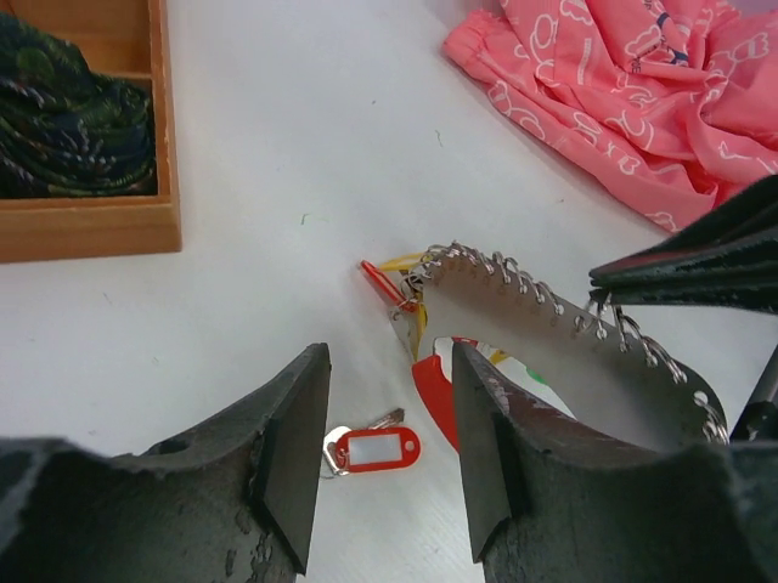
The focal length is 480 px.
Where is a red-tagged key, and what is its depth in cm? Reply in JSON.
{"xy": [393, 448], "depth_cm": 26.3}
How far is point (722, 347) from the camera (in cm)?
36.7
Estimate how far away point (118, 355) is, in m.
0.243
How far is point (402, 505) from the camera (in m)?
0.252
